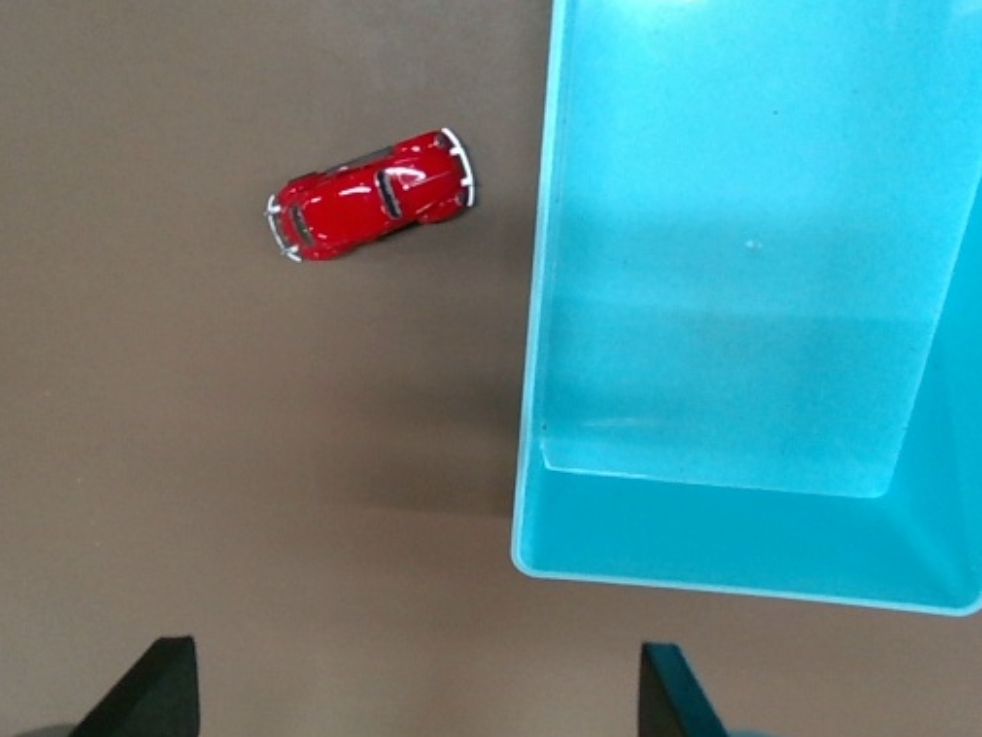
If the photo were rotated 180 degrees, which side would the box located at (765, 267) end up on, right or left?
left

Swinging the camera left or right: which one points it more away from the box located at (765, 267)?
left

